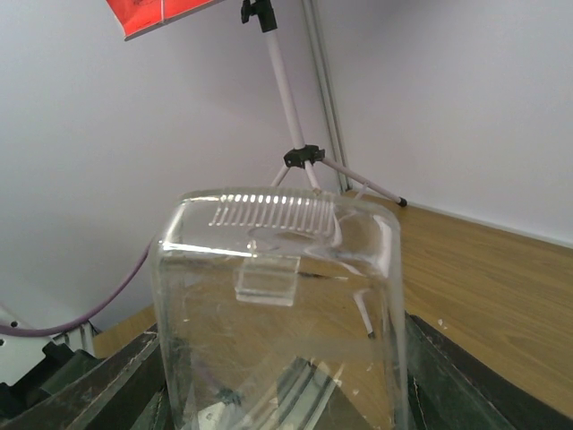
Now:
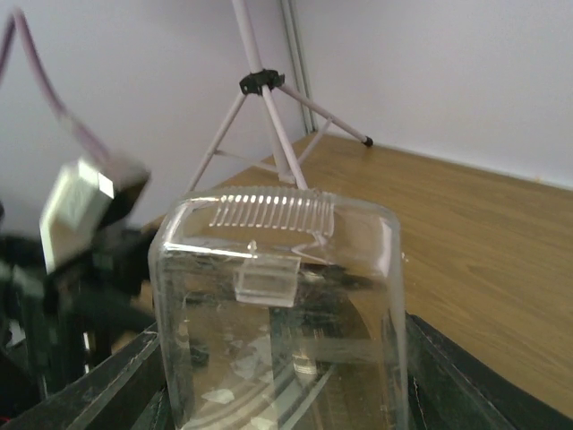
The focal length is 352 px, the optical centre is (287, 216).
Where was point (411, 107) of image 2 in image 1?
[444, 171]
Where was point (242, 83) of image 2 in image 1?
[286, 158]
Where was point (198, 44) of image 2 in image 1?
[244, 117]
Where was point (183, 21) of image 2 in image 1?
[233, 99]
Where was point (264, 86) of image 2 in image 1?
[306, 161]
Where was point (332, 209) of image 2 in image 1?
moved
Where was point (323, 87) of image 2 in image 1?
[358, 150]
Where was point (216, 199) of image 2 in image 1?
moved
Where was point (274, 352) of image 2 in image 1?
moved
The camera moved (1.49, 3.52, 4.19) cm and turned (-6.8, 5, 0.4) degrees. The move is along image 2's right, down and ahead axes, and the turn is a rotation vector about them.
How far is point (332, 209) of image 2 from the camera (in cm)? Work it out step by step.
Match in image 1: it moved, so can't triangulate
Depth by eye ≈ 6.6 cm
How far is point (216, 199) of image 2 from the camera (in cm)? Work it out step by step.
Match in image 1: it moved, so can't triangulate
Depth by eye ≈ 7.0 cm
